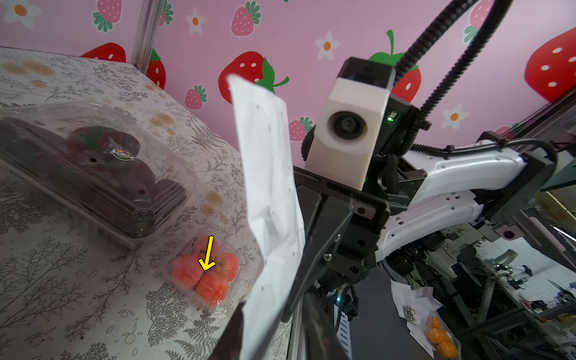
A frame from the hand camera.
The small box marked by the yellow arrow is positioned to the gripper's left.
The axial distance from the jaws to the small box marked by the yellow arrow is 13.7 cm.
